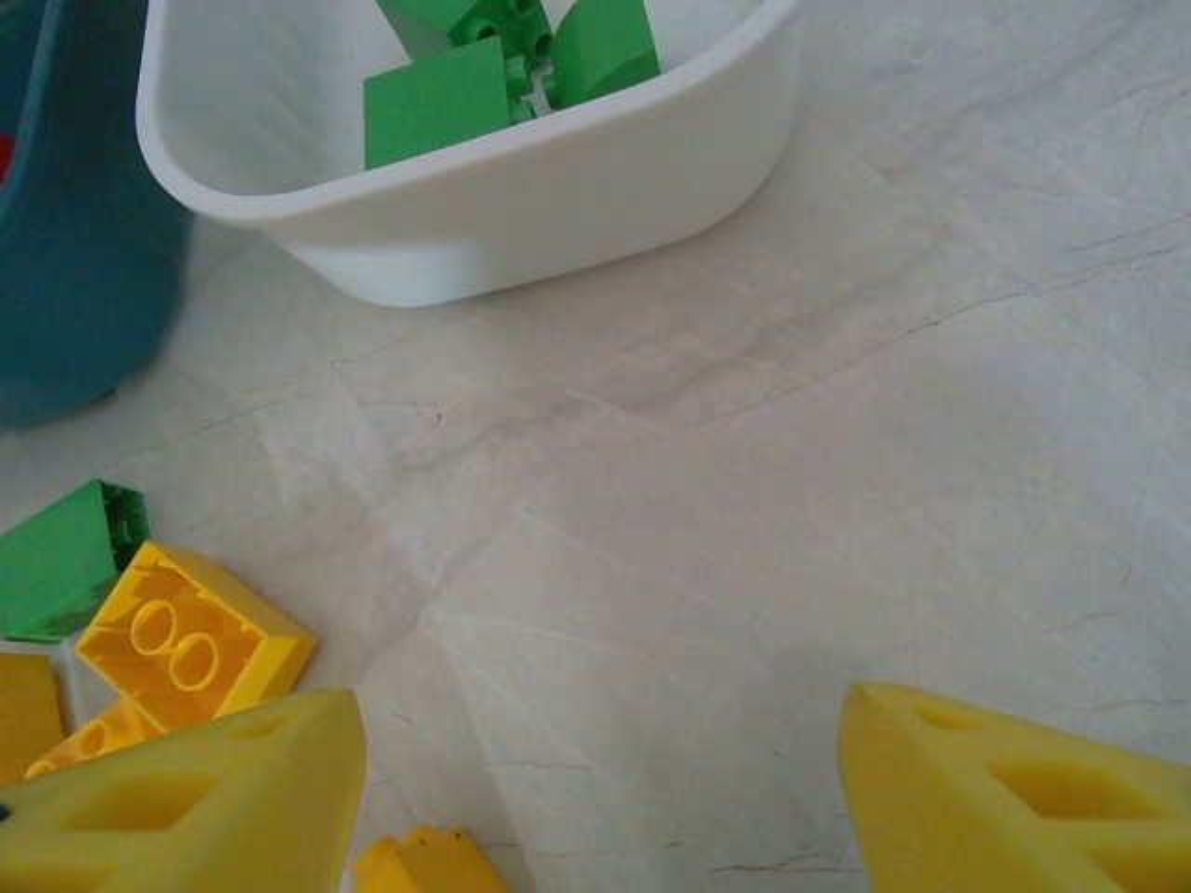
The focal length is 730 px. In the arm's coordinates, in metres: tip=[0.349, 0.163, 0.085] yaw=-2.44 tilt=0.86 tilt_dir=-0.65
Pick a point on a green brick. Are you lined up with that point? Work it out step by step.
Green brick: pixel (64, 557)
Spot straight below the gripper: (682, 729)
Error right in the picture ≈ -0.166 m
Error up in the picture ≈ 0.046 m
Picture right, in the arm's axes = (cos(yaw), sin(yaw)) = (cos(-2.44), sin(-2.44)) = (-0.764, -0.645)
Picture up, in the arm's axes = (-sin(yaw), cos(yaw)) = (0.645, -0.764)
Move = error right × picture right + error up × picture up = -0.166 × (-0.764, -0.645) + 0.046 × (0.645, -0.764) = (0.156, 0.072) m
Goal = tip + move = (0.349, 0.163) + (0.156, 0.072) = (0.505, 0.235) m
Length of the move = √(0.156² + 0.072²) = 0.172 m
Lined up (within 0.02 m)? 0.172 ≥ 0.02, so no
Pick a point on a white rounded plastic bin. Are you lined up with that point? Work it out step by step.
White rounded plastic bin: pixel (250, 103)
Spot straight below the gripper: (682, 729)
Error right in the picture ≈ -0.108 m
Error up in the picture ≈ 0.168 m
Picture right, in the arm's axes = (cos(yaw), sin(yaw)) = (cos(-2.44), sin(-2.44)) = (-0.764, -0.645)
Picture up, in the arm's axes = (-sin(yaw), cos(yaw)) = (0.645, -0.764)
Move = error right × picture right + error up × picture up = -0.108 × (-0.764, -0.645) + 0.168 × (0.645, -0.764) = (0.191, -0.059) m
Goal = tip + move = (0.349, 0.163) + (0.191, -0.059) = (0.540, 0.104) m
Length of the move = √(0.191² + (-0.059)²) = 0.200 m
Lined up (within 0.02 m)? 0.200 ≥ 0.02, so no
